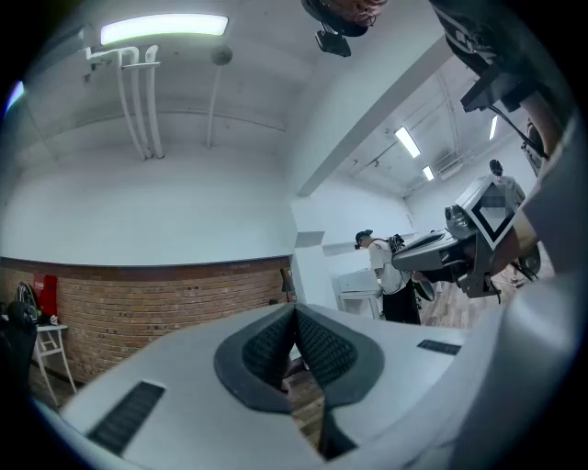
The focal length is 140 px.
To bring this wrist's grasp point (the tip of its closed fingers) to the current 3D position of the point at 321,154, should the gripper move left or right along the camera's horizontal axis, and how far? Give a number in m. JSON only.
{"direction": "right", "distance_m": 0.283}

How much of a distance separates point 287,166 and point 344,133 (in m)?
1.022

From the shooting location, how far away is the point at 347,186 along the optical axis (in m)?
2.888

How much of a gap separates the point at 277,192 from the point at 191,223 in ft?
3.770

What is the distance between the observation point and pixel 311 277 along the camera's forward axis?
1.575m

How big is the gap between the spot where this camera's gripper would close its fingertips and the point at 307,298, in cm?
151.2

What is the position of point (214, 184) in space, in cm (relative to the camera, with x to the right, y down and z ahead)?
(-93.8, -58.0, 148.4)

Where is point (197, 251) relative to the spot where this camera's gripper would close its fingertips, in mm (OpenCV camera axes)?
(-917, 126, 1063)

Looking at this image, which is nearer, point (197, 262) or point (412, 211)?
point (197, 262)

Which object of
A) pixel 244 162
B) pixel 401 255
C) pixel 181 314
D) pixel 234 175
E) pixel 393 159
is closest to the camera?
pixel 401 255

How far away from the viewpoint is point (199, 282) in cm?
119.5

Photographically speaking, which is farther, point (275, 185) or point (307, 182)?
point (275, 185)

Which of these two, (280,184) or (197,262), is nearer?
(197,262)

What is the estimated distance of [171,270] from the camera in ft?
3.588

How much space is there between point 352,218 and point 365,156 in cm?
140.6

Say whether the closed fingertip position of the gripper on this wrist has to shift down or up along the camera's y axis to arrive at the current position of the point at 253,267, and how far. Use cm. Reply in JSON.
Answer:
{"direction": "down", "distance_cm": 33.3}

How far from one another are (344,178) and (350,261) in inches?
73.93

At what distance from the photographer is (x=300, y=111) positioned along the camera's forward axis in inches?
58.23

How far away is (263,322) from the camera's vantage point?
3.04 inches

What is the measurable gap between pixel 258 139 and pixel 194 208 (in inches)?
54.59

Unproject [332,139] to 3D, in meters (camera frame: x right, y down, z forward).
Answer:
(0.376, -0.911, 1.163)

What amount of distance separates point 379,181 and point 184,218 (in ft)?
14.982

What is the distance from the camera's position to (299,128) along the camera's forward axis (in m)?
1.546

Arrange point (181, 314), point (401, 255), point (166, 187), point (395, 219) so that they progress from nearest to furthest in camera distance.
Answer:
point (401, 255) < point (181, 314) < point (166, 187) < point (395, 219)

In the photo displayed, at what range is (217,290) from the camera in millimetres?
1246

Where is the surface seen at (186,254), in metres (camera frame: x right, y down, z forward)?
(-1.004, 0.202, 1.109)

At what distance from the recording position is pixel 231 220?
1437mm
